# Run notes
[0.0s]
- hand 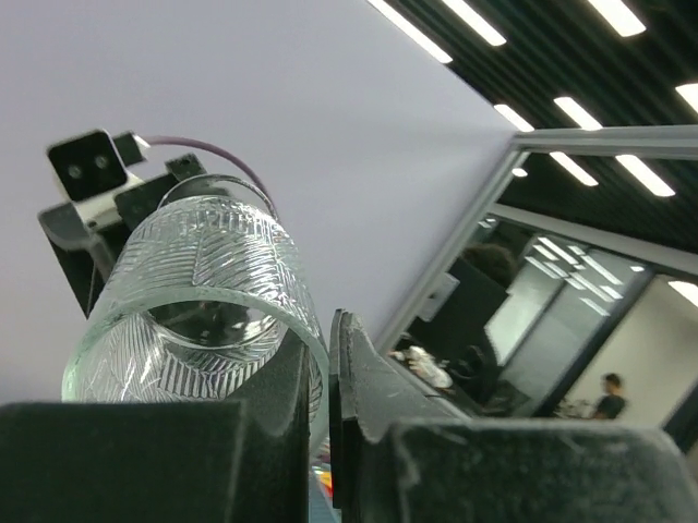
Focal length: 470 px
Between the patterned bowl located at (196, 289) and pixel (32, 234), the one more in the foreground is the patterned bowl located at (196, 289).
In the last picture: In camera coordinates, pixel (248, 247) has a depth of 13.2 cm.
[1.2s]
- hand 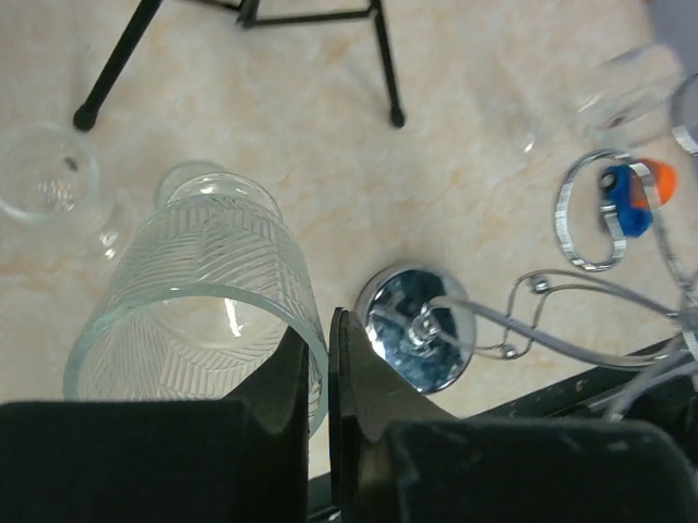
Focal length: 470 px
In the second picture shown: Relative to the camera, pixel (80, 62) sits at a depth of 44.9 cm.
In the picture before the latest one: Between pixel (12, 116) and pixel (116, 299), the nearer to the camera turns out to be pixel (116, 299).
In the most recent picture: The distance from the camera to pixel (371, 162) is 54.5 cm.
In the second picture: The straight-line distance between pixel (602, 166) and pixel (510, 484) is 74.2 cm.
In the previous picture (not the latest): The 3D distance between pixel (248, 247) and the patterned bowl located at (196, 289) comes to 2.3 cm.
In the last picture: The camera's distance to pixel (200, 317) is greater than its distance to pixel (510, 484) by 14.1 cm.
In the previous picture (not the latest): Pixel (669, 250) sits 413.2 cm from the camera.
